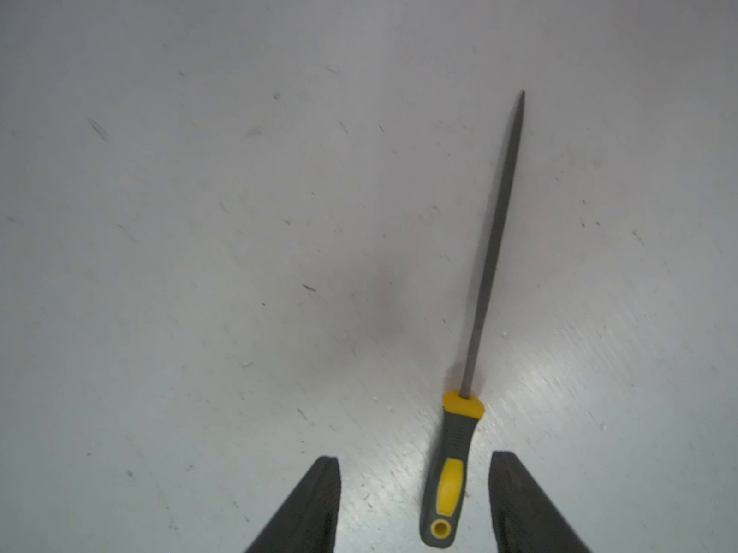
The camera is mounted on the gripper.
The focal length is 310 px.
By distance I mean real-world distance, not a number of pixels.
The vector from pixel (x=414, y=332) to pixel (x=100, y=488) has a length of 15.8 cm.
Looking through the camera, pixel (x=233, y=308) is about 13.5 cm away.
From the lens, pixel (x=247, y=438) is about 13.8 cm away.
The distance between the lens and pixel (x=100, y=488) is 14.4 cm.
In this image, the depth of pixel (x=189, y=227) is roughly 13.5 cm.
